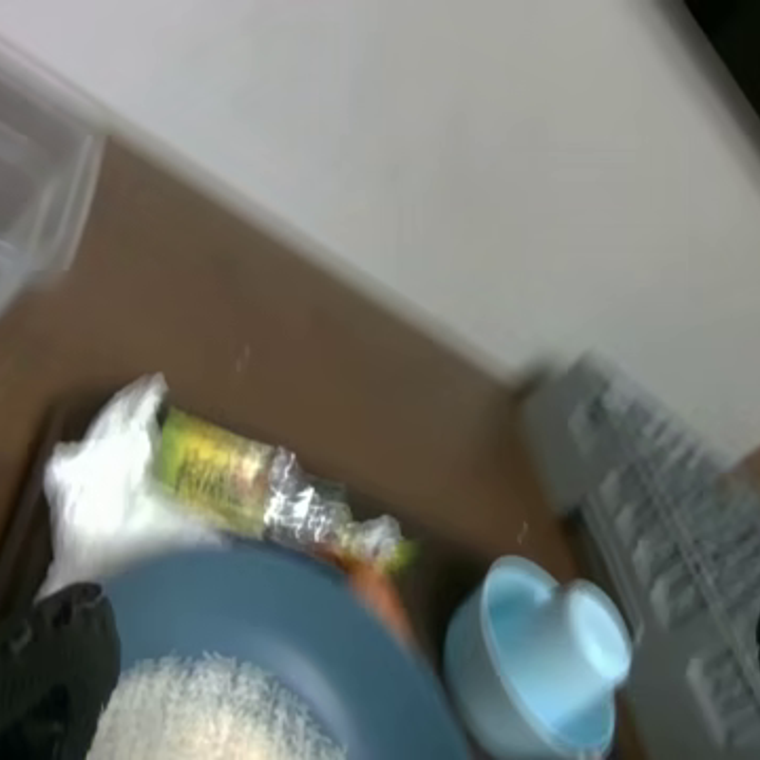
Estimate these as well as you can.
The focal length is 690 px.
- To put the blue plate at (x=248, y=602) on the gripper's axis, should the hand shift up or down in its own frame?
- It's down.
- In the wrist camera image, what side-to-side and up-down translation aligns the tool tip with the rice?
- I'd say 9.6 cm left and 17.2 cm down.
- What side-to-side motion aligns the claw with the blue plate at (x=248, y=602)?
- Looks like 8.6 cm left.
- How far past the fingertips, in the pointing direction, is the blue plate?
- I'd say 16.3 cm.
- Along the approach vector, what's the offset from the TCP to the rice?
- Roughly 12.2 cm.
